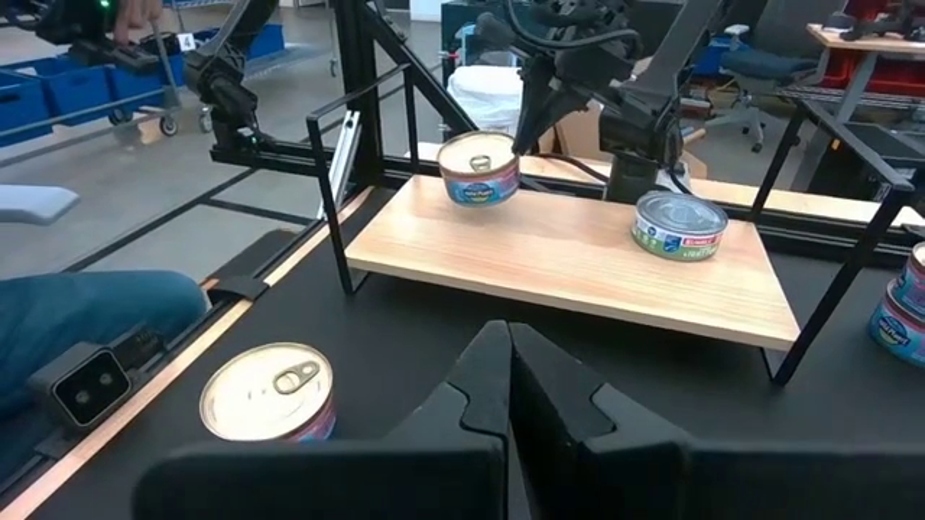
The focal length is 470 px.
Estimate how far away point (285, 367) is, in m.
0.338
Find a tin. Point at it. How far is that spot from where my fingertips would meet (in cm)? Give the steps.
Where the fingertips would meet: at (511, 343), depth ≈ 10.9 cm
Tin: at (268, 392), depth ≈ 32.0 cm
Ahead = object depth - fingertip depth = 32.0 - 10.9 = 21.1 cm
Right of the fingertips ≈ -14.5 cm
Down from the fingertips ≈ 7.0 cm
Total distance = sqrt(ahead^2 + right^2 + down^2) = sqrt(21.1^2 + (-14.5)^2 + 7.0^2) = 26.5 cm
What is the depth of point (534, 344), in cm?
9.1
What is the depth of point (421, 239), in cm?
47.5
